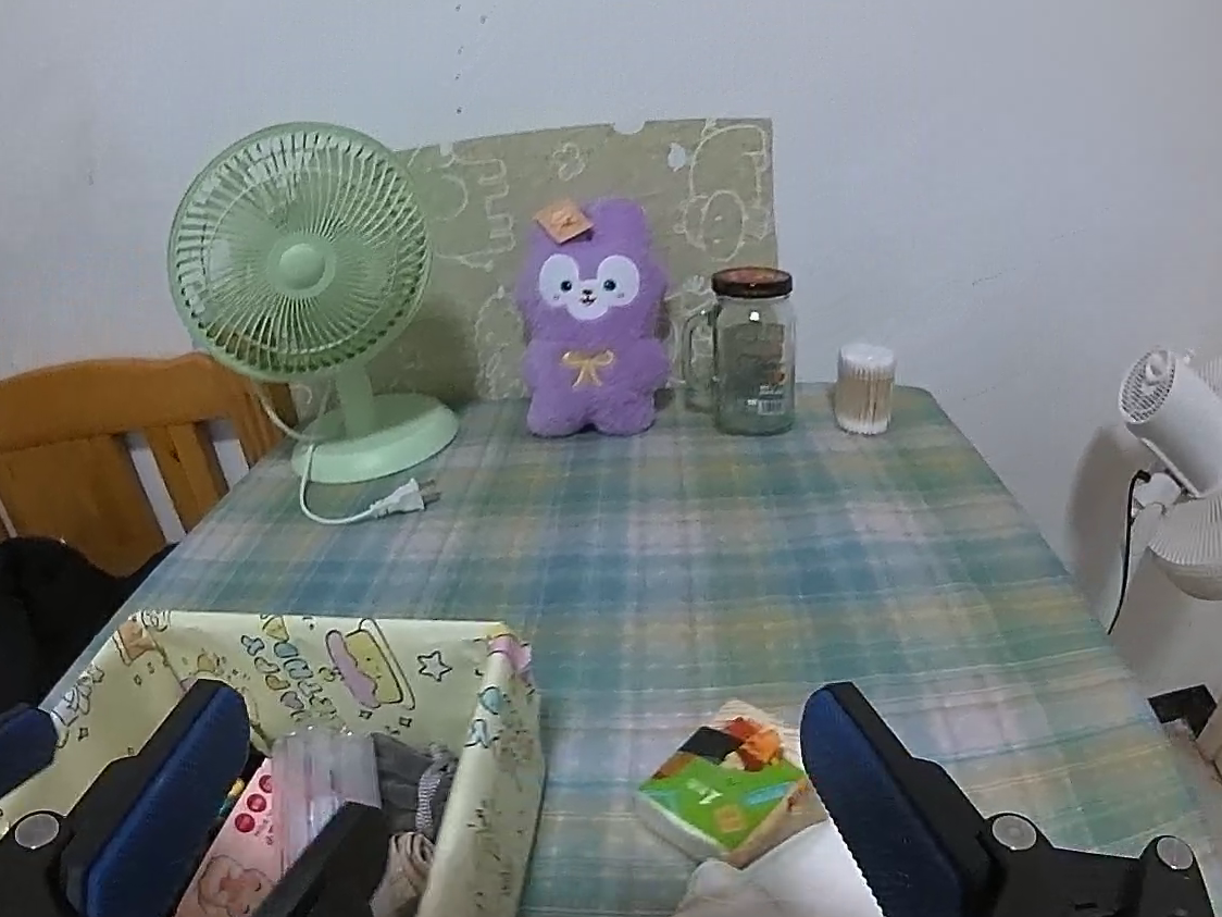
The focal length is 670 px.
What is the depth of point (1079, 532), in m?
0.668
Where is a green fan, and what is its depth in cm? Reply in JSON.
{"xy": [301, 256], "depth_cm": 45.7}
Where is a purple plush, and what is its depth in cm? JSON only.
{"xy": [591, 295], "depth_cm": 57.1}
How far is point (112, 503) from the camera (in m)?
0.873
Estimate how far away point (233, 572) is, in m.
0.492
